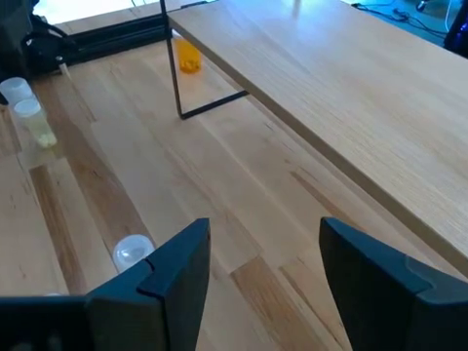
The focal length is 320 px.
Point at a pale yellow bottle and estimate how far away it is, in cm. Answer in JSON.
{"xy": [29, 111], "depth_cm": 36.6}
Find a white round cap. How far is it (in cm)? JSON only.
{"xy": [135, 247], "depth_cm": 25.4}
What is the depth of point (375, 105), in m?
0.241
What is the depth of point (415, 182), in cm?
19.2
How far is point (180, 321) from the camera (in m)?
0.070
